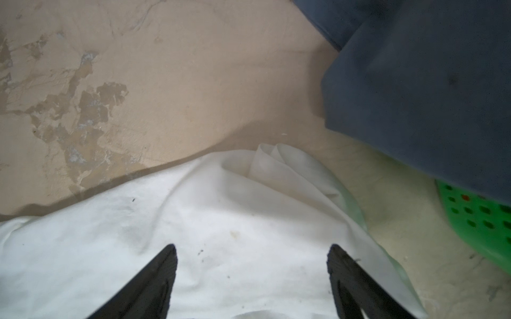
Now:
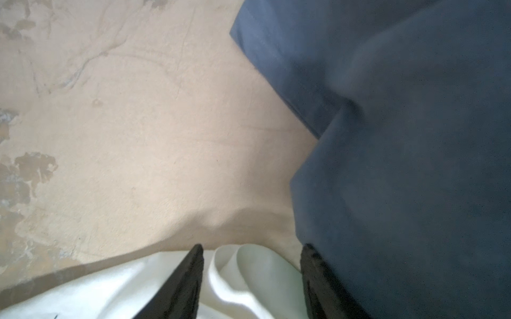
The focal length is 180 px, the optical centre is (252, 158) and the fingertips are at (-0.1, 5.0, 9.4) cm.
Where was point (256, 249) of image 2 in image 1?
[290, 147]
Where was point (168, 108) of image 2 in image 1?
[215, 40]
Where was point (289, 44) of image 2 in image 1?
out of view
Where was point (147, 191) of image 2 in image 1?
[198, 108]
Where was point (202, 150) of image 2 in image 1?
[244, 73]
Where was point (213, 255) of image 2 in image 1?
[257, 149]
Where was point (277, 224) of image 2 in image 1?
[307, 131]
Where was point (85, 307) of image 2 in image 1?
[155, 194]
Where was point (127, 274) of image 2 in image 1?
[186, 168]
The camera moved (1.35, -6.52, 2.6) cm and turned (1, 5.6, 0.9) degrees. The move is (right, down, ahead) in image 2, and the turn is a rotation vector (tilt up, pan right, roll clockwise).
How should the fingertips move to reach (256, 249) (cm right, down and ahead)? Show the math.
Same point in image 1: (290, 147)
Lens distortion: small
Without the rotation = (290, 147) rotated by (-1, -5.6, -0.9) degrees = (272, 150)
Parallax in y = 150 - 249 = -99 px
Pixels from centre = 150 - 158 = -8 px
Depth = (focal length · move down - pixels from centre · move ahead) / parallax = (180 · (-6.52) - (-8) · 2.6) / (-99) = (-1173.6 - (-20.8)) / (-99) = -1152.8 / (-99) = 11.6 cm
Right of the camera ≈ 0.2 cm
Down from the camera ≈ 5.6 cm
Offset = (right, down, depth) - fingertips = (0.2, 5.6, 11.6) - (-0.1, 5.0, 9.4) = (0.3, 0.6, 2.2) cm
Is that point where the fingertips would close? no
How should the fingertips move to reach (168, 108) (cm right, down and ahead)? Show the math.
Same point in image 1: (215, 40)
Lens distortion: small, but non-square pixels can throw off triangulation
Depth by eye ≈ 14.4 cm
Right of the camera ≈ -6.8 cm
Down from the camera ≈ -3.7 cm
Offset = (right, down, depth) - fingertips = (-6.8, -3.7, 14.4) - (-0.1, 5.0, 9.4) = (-6.7, -8.7, 5.0) cm
Is that point where the fingertips would close? no
